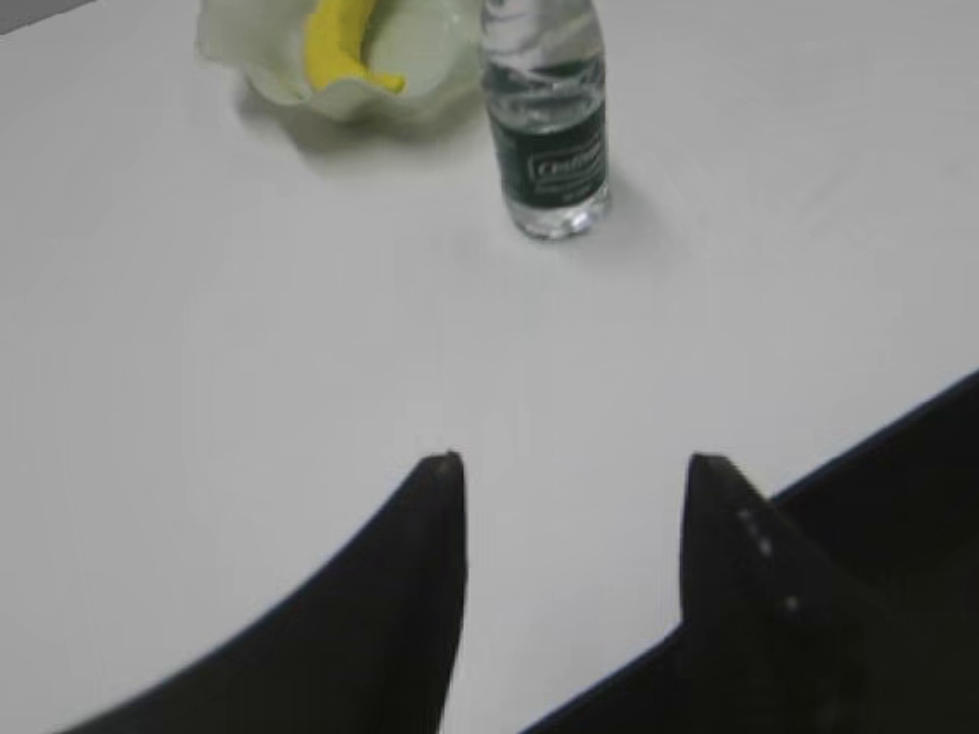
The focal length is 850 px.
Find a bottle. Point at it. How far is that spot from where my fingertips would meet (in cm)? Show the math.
Where the fingertips would meet: pixel (570, 509), depth ≈ 12.0 cm
Bottle: pixel (543, 42), depth ≈ 36.2 cm
Forward = object depth − fingertip depth = 36.2 − 12.0 = 24.2 cm
Right of the fingertips ≈ -0.7 cm
Down from the fingertips ≈ -13.5 cm
Total distance = √(forward² + right² + down²) = √(24.2² + (-0.7)² + (-13.5)²) = 27.7 cm
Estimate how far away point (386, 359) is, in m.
0.420
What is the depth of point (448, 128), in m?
0.514
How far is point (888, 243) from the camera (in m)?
0.431
